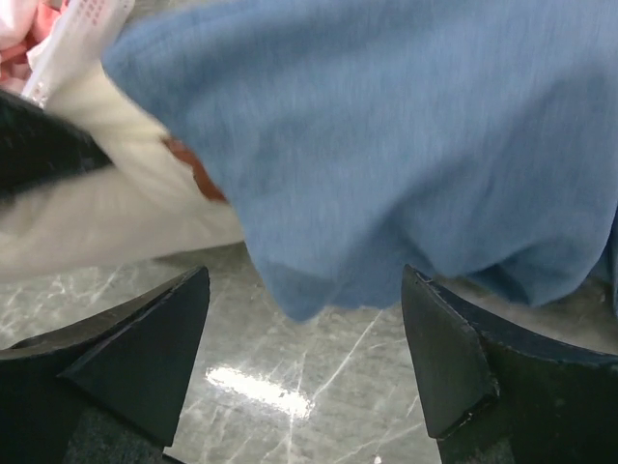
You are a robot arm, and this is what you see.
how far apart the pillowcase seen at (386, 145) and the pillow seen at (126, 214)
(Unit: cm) 15.2 cm
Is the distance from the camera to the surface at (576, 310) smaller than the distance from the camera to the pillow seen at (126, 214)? no
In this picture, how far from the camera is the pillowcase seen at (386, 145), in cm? 15.7 cm
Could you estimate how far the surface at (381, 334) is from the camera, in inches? 15.3 in
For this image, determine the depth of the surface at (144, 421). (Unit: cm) 9.5 cm
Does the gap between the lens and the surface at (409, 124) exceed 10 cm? yes
